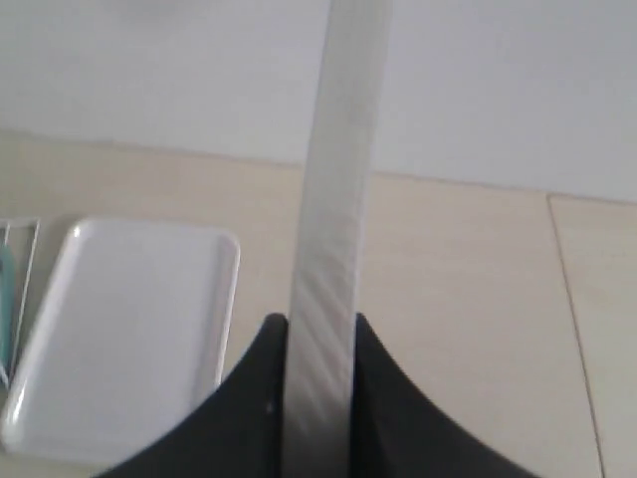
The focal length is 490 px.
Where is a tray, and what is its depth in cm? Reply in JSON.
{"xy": [124, 349], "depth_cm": 51.5}
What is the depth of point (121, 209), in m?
0.595
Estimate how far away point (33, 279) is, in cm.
54.3
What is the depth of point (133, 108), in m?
0.552
